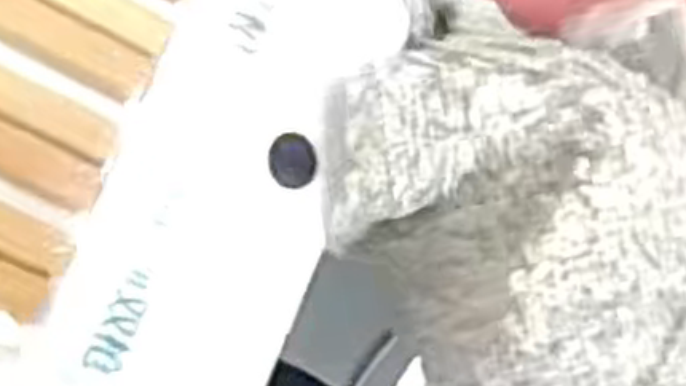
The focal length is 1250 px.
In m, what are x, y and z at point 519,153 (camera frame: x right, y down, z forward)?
(0.027, -0.006, 0.192)

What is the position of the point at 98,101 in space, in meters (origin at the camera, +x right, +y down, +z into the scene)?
(-0.036, -0.013, 0.179)

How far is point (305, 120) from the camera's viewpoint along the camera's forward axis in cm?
20.9

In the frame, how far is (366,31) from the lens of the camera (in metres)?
0.22

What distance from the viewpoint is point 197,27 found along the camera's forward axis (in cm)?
20.3

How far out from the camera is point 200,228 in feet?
0.66

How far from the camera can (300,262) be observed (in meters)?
0.21

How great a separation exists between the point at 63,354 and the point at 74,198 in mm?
27

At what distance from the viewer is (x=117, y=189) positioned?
193 millimetres

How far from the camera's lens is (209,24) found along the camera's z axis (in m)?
0.20

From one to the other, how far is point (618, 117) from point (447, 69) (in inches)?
1.10

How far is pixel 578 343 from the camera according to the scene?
0.18 metres

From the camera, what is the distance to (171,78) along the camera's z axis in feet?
0.66

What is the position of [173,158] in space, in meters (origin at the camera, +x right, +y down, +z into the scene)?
(-0.027, -0.005, 0.198)
